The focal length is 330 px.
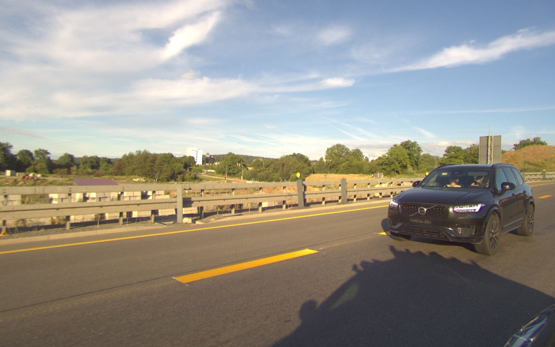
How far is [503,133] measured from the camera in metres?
36.1

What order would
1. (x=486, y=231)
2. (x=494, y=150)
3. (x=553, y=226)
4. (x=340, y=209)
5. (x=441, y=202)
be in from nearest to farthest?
1. (x=486, y=231)
2. (x=441, y=202)
3. (x=553, y=226)
4. (x=340, y=209)
5. (x=494, y=150)

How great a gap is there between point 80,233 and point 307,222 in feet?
20.2

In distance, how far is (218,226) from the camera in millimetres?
9352

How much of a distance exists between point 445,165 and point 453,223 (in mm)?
2516

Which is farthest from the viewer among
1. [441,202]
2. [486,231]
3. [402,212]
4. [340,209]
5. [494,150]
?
[494,150]

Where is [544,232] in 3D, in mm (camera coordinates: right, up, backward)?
(6819, -1446, -8908)

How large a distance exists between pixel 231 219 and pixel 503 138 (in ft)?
118

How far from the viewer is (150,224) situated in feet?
30.7

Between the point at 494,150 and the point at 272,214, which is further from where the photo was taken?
the point at 494,150

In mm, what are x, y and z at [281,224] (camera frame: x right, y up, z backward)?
(104, -1434, -9667)

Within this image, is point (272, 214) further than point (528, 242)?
Yes

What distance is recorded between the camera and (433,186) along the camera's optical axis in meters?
7.50

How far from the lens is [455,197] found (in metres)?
6.43

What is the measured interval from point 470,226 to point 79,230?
869cm

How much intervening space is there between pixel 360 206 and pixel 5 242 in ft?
41.9

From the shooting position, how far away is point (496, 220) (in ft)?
21.3

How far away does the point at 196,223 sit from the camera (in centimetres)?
1035

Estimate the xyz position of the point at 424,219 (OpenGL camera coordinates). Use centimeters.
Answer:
(294, -89, -683)

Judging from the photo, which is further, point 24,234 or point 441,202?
point 24,234

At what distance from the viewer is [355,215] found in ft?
39.6

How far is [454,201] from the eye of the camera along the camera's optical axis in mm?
6420

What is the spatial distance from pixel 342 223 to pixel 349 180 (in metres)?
7.10
